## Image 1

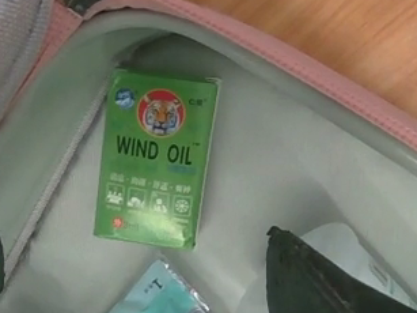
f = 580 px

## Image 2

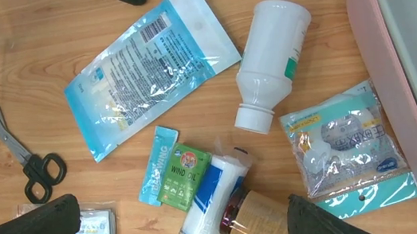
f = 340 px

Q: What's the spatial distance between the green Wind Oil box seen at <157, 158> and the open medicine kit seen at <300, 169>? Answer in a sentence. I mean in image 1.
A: Measured point to point, the green Wind Oil box seen at <157, 158> and the open medicine kit seen at <300, 169> are 5.0 cm apart.
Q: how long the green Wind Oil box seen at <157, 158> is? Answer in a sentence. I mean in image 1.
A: The maximum extent of the green Wind Oil box seen at <157, 158> is roughly 5.7 cm.
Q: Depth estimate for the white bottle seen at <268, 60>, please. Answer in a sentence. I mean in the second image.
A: The white bottle seen at <268, 60> is at a depth of 25.9 cm.
